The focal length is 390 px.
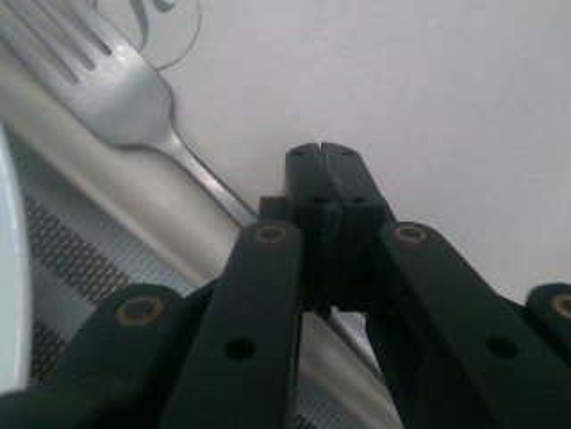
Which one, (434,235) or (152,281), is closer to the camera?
(434,235)

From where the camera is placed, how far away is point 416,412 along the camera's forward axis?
0.216 feet

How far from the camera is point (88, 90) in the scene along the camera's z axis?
4.14 inches

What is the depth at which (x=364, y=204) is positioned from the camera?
82 millimetres

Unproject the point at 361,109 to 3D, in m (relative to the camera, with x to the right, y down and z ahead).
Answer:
(0.023, -0.031, 0.116)

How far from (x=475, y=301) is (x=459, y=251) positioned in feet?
0.203

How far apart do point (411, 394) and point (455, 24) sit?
0.110 metres

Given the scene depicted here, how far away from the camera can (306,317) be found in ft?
0.360

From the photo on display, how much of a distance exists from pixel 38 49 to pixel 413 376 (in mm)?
121

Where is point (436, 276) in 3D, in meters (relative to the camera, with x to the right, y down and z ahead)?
(0.026, 0.011, 0.067)

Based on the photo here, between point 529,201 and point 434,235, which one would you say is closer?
point 434,235

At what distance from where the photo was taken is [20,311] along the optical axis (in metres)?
0.070

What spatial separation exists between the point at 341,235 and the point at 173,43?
0.073 m

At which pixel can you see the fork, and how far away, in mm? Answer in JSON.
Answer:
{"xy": [124, 88], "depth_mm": 106}

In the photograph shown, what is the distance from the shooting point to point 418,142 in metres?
0.118

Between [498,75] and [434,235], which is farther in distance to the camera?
[498,75]

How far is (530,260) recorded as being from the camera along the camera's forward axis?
12.2 cm

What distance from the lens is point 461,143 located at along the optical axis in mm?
120
